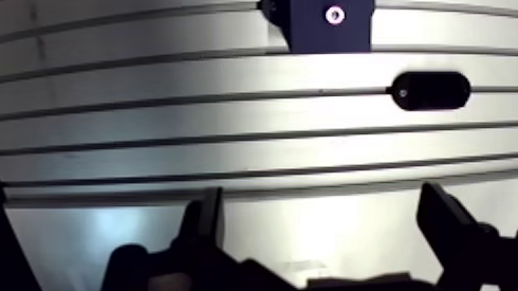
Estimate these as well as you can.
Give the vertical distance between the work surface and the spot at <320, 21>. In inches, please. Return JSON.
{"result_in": 2.8}
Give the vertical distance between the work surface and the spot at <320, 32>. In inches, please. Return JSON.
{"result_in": 2.8}
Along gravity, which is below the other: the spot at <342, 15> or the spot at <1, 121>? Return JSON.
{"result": "spot at <1, 121>"}
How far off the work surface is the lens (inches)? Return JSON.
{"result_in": 16.6}
